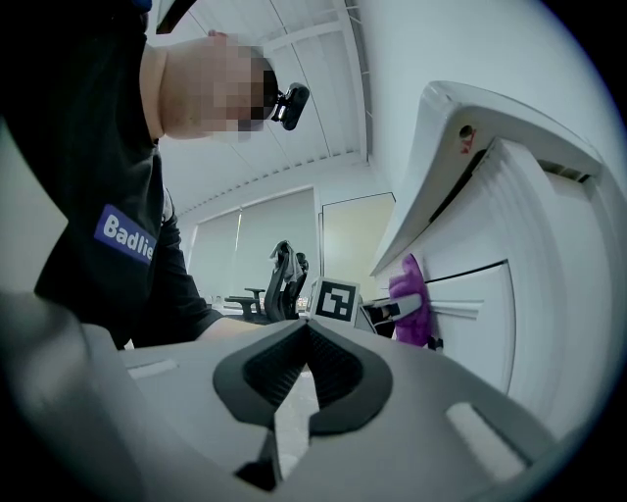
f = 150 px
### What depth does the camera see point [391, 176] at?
~1.576 m

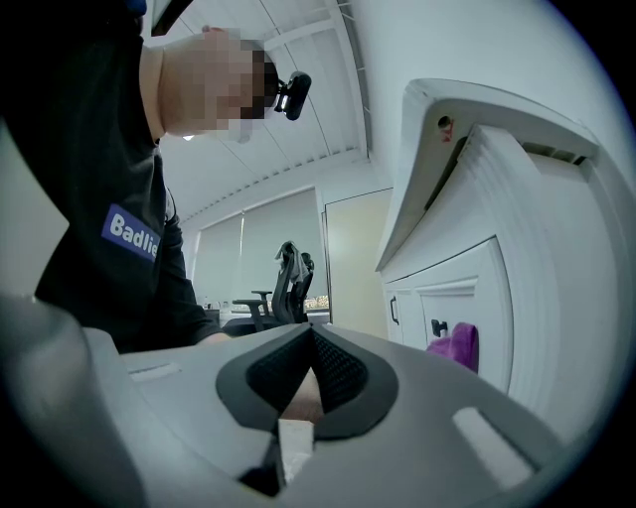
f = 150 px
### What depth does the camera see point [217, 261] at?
~3.086 m

